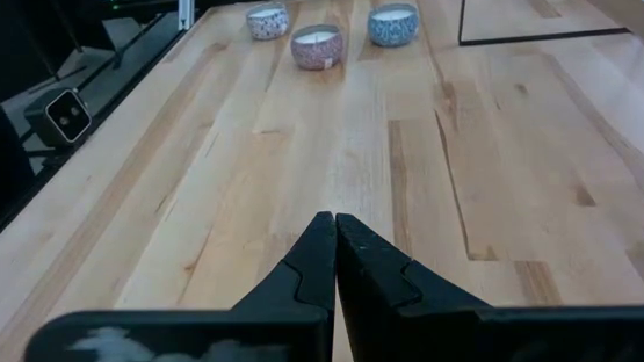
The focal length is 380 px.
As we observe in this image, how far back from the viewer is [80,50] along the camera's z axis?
3.081m

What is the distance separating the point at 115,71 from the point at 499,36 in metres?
2.880

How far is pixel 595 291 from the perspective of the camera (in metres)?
0.212

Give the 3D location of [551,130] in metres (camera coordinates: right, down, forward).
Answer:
(0.189, -0.042, 0.317)

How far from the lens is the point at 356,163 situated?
1.036ft

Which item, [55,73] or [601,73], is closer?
[601,73]

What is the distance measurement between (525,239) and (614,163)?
10.6cm

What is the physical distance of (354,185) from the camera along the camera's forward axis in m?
0.297

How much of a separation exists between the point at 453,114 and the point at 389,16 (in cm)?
18.8

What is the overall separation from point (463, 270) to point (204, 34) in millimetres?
541

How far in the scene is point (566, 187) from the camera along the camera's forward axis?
27.0cm

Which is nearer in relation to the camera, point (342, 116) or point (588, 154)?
point (588, 154)

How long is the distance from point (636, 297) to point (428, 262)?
106 millimetres

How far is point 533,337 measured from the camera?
0.036m

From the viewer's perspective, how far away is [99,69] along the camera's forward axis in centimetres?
276.6

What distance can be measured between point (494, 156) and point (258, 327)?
0.304 m

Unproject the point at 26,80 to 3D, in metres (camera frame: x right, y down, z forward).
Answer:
(-2.146, -0.726, 2.592)

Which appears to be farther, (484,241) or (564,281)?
(484,241)

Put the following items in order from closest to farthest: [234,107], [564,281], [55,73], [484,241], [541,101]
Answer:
[564,281]
[484,241]
[541,101]
[234,107]
[55,73]

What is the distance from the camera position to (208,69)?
0.493 meters

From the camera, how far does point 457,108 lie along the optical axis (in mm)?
356

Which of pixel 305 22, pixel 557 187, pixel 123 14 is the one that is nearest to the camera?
pixel 557 187

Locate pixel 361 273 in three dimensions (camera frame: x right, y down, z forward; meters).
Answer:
(0.008, 0.019, 0.079)
